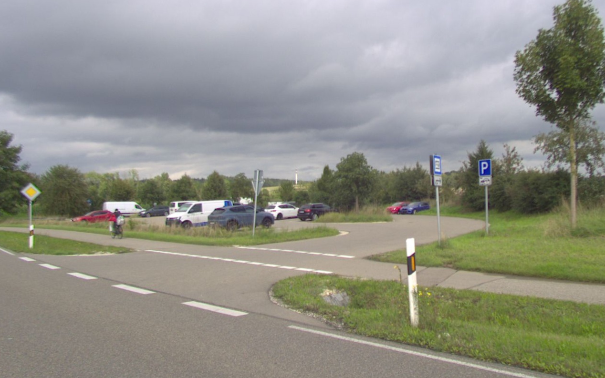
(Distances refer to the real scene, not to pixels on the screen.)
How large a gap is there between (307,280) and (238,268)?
3312 mm

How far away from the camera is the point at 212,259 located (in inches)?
624

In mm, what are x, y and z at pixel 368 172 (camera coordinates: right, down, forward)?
(5289, -1218, 37550)

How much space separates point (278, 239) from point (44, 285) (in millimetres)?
12524

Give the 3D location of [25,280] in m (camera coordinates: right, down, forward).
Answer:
(-6.64, 2.14, 11.79)

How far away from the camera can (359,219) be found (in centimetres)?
3684

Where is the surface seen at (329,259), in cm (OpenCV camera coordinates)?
(87, 213, 1472)

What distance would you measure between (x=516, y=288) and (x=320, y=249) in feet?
31.3

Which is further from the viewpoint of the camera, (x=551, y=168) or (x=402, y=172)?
(x=402, y=172)

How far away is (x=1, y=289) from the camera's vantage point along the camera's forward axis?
10146mm

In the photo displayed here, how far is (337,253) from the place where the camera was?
53.0 feet

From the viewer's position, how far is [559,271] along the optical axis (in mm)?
10268

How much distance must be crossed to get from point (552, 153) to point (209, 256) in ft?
58.4

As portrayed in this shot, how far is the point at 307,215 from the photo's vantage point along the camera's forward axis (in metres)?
39.2

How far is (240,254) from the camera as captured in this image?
56.6 ft

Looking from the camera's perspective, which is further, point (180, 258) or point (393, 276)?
point (180, 258)

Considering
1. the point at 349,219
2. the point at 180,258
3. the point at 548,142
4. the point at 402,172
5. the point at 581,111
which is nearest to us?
the point at 581,111

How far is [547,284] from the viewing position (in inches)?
375

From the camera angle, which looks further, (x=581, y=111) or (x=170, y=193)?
(x=170, y=193)

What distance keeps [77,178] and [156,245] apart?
58.5 m

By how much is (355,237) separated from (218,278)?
12617 mm

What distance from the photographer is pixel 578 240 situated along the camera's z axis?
43.8 feet

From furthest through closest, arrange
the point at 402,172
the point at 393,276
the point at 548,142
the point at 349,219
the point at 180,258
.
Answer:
the point at 402,172, the point at 349,219, the point at 548,142, the point at 180,258, the point at 393,276
